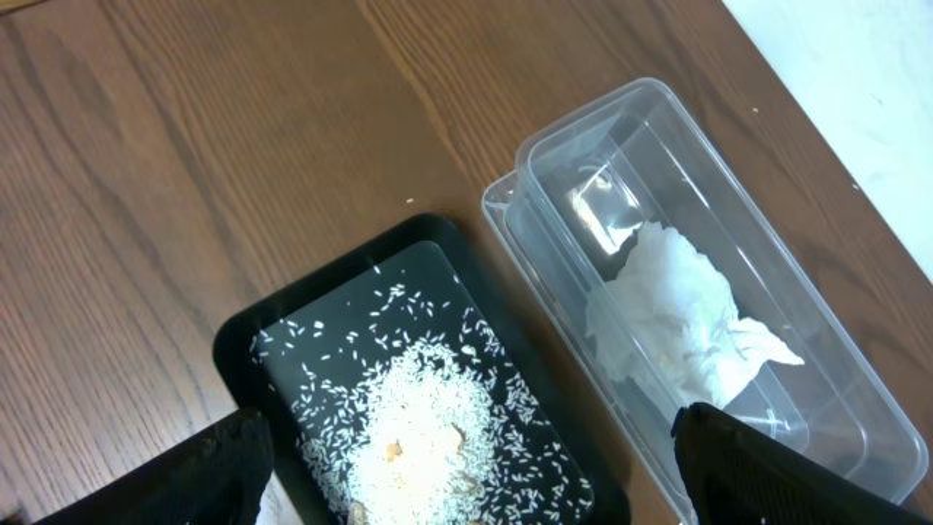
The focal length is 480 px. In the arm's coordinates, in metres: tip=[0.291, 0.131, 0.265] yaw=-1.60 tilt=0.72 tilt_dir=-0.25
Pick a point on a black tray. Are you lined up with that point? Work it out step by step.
Black tray: at (331, 296)
Spot straight below the gripper: (397, 391)
Offset right in the image ≈ -0.054 m
Offset up in the image ≈ 0.070 m
Image right, in the arm's axes = (cos(yaw), sin(yaw)) = (cos(-1.60), sin(-1.60)) = (-0.029, -1.000)
Image up, in the arm's axes = (-sin(yaw), cos(yaw)) = (1.000, -0.029)
Move = offset right × image right + offset up × image up = -0.054 × (-0.029, -1.000) + 0.070 × (1.000, -0.029) = (0.072, 0.052) m
Goal = tip + move = (0.291, 0.131) + (0.072, 0.052) = (0.363, 0.183) m
Length of the move = √(0.072² + 0.052²) = 0.089 m
Lined up (within 0.02 m)? 0.089 ≥ 0.02, so no
